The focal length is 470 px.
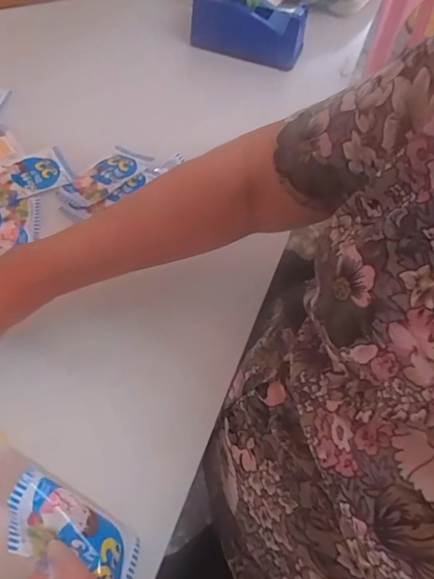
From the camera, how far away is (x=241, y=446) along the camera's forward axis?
36.1 cm

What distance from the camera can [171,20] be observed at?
0.703 m

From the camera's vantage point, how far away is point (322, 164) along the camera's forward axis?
311 mm

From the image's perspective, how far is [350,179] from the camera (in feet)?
1.014

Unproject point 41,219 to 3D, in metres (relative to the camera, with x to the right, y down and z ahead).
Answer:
(-0.184, -0.073, 0.468)

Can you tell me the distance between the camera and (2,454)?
13.85 inches

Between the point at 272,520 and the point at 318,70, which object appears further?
the point at 318,70

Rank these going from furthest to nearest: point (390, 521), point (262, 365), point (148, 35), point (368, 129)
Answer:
point (148, 35) → point (262, 365) → point (368, 129) → point (390, 521)

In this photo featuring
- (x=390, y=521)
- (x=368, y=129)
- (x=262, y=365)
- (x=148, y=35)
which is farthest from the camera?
(x=148, y=35)

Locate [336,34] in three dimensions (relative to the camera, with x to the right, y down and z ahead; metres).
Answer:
(0.178, -0.389, 0.734)

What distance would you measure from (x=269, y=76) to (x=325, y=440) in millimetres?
627

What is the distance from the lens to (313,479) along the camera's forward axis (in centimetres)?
31.1

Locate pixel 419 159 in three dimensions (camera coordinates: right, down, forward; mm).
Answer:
(104, -68, 257)

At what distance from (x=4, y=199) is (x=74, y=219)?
0.255 feet

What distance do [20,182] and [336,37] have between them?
540 millimetres

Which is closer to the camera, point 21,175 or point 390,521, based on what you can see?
point 390,521

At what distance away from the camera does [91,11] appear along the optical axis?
0.712 metres

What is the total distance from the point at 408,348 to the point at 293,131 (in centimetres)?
16.7

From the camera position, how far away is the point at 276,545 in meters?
0.322

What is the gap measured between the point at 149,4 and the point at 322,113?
21.45 inches

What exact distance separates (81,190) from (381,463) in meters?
0.383

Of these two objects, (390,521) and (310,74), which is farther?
(310,74)

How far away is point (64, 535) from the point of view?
292 mm
